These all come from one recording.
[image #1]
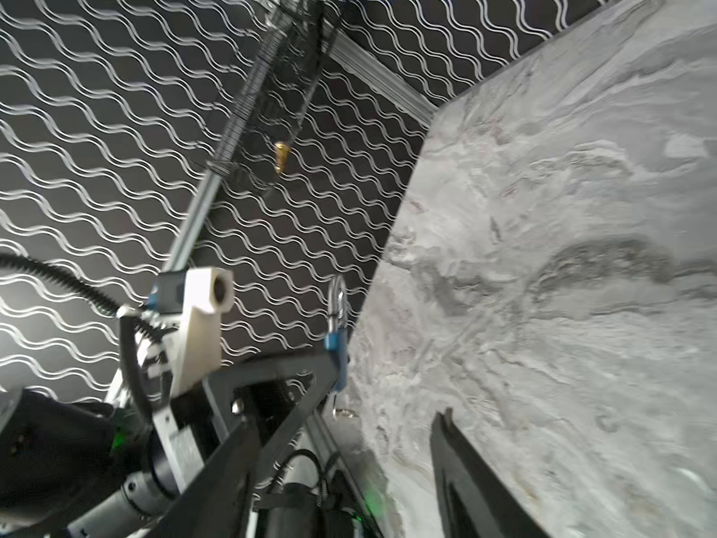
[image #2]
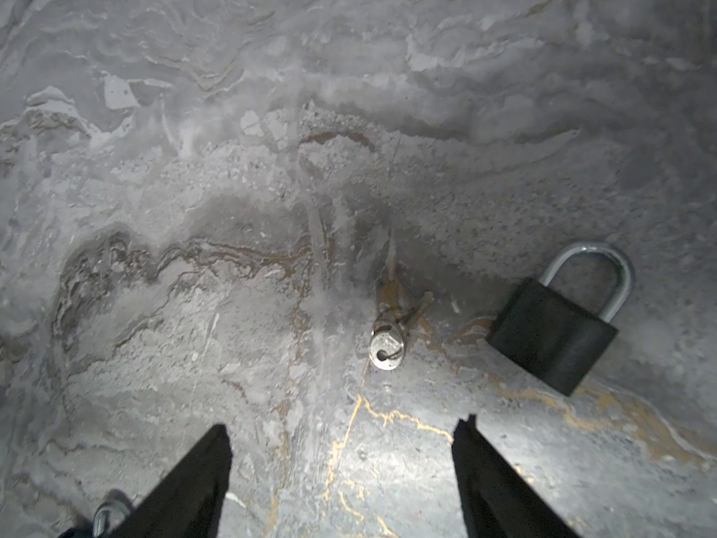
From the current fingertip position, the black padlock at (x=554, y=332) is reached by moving 7.6 cm right, 1.9 cm up and 2.5 cm forward.
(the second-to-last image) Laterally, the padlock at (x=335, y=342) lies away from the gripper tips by 0.3 cm left.
